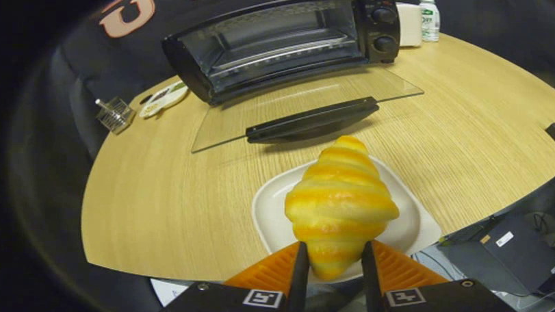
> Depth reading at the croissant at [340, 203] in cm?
11.8 cm or so.
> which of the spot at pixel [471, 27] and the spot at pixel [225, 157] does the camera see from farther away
It would be the spot at pixel [471, 27].
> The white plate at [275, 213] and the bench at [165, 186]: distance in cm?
Approximately 20.0 cm.
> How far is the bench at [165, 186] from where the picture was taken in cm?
Around 31.7 cm.
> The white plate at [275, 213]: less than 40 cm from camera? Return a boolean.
True
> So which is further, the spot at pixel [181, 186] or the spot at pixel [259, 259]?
the spot at pixel [181, 186]
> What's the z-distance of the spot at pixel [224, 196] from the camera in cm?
About 26.1 cm.
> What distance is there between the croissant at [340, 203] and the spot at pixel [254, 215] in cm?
It's about 11.8 cm.
